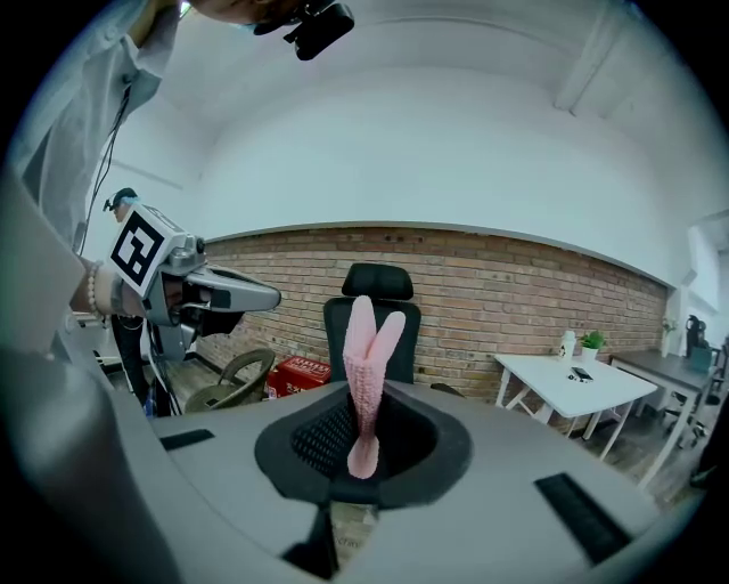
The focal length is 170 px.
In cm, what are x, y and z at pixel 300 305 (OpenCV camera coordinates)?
(-48.3, 10.7, 121.5)

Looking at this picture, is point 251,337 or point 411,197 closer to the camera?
point 411,197

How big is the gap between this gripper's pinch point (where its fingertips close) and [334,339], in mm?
815

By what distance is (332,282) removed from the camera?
1.168 metres

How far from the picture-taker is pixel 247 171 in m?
1.206

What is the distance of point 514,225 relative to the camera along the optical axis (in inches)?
30.85

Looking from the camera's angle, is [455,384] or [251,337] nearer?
[455,384]

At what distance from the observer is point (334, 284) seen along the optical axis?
1164 millimetres

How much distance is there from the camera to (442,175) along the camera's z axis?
0.882 m

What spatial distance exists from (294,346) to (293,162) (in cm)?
141.9

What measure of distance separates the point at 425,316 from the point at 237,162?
221.9 cm

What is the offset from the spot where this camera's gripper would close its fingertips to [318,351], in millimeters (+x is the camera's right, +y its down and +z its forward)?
(-332, 387, 1061)

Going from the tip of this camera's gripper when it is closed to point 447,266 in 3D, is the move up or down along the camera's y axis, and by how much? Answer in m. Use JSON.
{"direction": "up", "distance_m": 0.205}

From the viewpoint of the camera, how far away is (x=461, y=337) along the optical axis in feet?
3.175

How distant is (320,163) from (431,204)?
0.822 metres

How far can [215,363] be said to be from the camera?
1.452 metres

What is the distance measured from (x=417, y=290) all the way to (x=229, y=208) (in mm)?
1796

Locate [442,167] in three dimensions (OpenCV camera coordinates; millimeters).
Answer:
(480, -770, 880)

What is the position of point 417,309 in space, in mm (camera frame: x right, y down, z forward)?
(315, 116, 1011)

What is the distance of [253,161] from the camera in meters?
1.190

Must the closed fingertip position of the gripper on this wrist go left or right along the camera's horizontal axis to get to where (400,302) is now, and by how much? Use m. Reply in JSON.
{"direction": "right", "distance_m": 0.218}

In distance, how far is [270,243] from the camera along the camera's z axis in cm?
132.1

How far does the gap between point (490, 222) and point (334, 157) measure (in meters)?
1.098

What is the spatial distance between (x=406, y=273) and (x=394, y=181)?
1.874 ft

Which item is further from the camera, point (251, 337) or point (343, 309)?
point (251, 337)
